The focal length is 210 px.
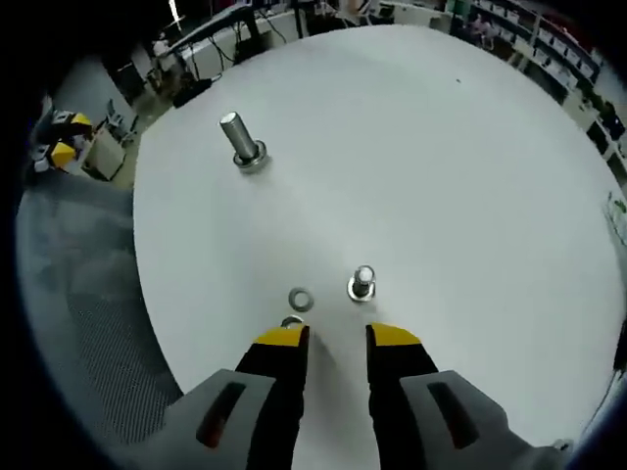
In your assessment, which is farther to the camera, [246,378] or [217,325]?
[217,325]

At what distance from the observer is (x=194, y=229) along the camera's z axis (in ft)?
0.60

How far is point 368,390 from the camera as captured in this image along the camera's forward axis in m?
0.12

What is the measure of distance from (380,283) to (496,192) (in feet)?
0.52

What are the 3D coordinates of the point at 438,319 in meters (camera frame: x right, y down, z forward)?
(0.080, 0.063, 0.129)

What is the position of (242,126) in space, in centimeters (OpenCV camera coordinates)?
(-7.8, -9.7, 15.6)

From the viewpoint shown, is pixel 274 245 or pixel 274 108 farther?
pixel 274 108

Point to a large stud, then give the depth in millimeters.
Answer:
(240, 140), 165 millimeters

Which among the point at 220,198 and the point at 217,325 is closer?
the point at 217,325

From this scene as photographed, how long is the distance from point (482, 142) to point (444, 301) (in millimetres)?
205

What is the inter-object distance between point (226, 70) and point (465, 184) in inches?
24.33

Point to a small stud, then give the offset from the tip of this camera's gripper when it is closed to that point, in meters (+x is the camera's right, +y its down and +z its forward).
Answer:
(361, 283), offset (0.009, -0.025, -0.002)

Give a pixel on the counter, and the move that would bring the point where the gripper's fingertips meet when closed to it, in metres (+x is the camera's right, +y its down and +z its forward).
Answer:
(441, 147), offset (0.110, -0.151, 0.061)

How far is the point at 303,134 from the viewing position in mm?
214

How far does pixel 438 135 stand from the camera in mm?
196

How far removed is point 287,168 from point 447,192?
15.5 centimetres

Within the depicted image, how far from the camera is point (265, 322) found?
14.2 cm

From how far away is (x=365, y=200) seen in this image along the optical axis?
17.2 cm

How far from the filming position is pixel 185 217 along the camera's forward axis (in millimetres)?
190

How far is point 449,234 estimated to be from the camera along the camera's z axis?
15.3 centimetres
